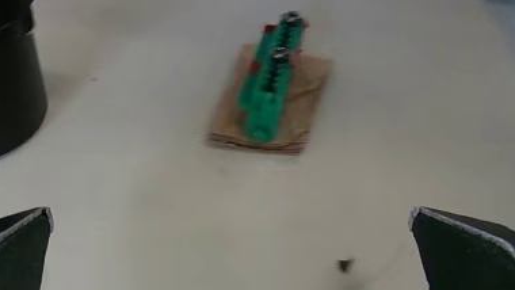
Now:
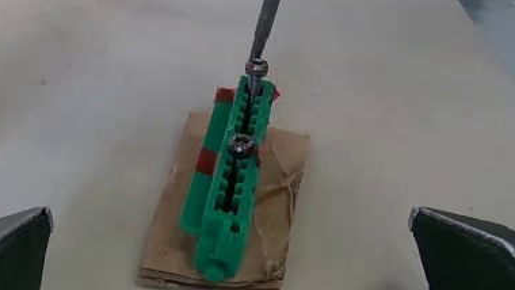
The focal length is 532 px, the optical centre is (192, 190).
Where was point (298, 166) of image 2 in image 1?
[322, 77]
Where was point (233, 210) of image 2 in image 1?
[273, 91]
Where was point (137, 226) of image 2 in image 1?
[208, 113]
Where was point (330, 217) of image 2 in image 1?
[341, 110]
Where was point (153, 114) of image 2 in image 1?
[216, 45]
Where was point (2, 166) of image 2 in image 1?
[112, 76]
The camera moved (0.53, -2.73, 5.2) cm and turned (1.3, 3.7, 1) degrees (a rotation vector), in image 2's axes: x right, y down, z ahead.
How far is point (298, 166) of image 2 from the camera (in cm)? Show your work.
Same point in image 1: (322, 77)
Lens distortion: small
Corrected for the turn = (322, 77) rotated by (-1.3, -3.7, -1) degrees = (284, 89)
Parallax in y = 89 - 166 = -77 px
Pixels from centre = 89 - 190 = -101 px
Depth = (focal length * move down - pixels from centre * move ahead) / parallax = (532 * (-2.73) - (-101) * 5.2) / (-77) = (-1452.36 - (-525.2)) / (-77) = -927.16 / (-77) = 12.0 cm
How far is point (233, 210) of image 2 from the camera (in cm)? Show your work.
Same point in image 1: (273, 91)
Lens distortion: small
Corrected for the turn = (273, 91) rotated by (-1.3, -3.7, -1) degrees = (236, 103)
Parallax in y = 103 - 210 = -107 px
Pixels from centre = 103 - 190 = -87 px
Depth = (focal length * move down - pixels from centre * move ahead) / parallax = (532 * (-2.73) - (-87) * 5.2) / (-107) = (-1452.36 - (-452.4)) / (-107) = -999.96 / (-107) = 9.3 cm
